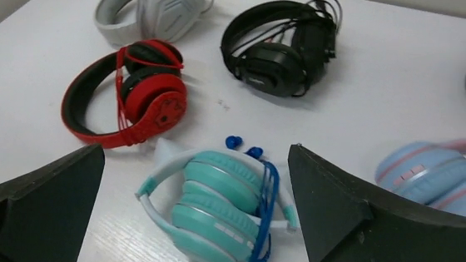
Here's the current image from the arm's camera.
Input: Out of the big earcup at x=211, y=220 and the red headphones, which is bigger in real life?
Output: the red headphones
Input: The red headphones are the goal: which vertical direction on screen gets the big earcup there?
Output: up
